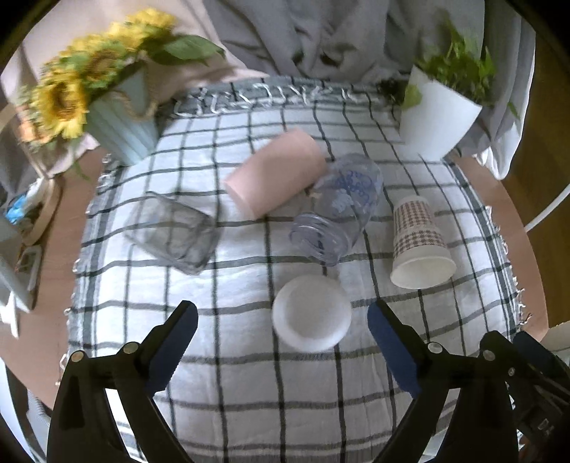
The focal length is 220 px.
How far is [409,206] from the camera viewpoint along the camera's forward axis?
21.9 centimetres

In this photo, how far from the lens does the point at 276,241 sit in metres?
0.249

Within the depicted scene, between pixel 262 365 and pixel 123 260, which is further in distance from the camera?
pixel 123 260

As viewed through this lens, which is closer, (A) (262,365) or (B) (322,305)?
(B) (322,305)

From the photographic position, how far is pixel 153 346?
67 mm

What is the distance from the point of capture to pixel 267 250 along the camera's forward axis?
24.5cm

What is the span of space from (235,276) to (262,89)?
36.4 cm

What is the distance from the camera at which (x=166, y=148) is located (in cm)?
33.0

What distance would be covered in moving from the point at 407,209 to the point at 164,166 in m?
0.361

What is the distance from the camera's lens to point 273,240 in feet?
0.820

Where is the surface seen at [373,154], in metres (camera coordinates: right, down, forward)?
(0.150, -0.145, 0.319)

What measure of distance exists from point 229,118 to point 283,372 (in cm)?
41.7

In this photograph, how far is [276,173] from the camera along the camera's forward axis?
0.735ft

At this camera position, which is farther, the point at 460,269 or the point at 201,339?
the point at 460,269

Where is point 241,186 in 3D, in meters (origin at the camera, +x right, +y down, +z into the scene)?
(-0.042, -0.058, 0.217)

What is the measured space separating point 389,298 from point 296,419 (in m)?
0.163

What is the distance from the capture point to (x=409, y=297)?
0.218 m

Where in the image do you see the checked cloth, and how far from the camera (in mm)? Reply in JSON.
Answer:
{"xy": [249, 373], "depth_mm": 187}
